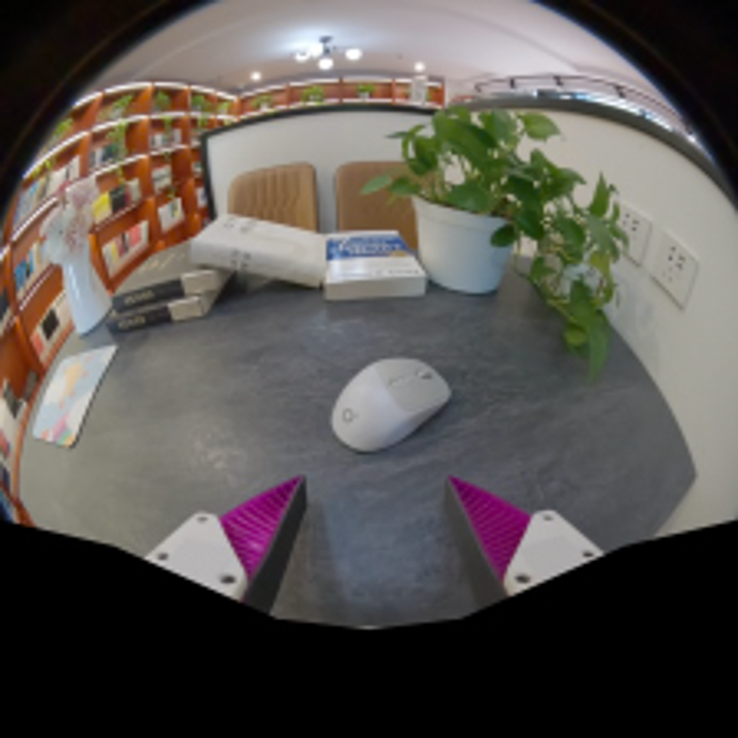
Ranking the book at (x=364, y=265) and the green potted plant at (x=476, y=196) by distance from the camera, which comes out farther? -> book
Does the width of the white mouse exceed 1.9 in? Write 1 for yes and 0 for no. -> 1
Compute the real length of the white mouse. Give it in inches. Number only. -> 3.9
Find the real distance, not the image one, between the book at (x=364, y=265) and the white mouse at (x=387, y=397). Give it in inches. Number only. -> 10.0
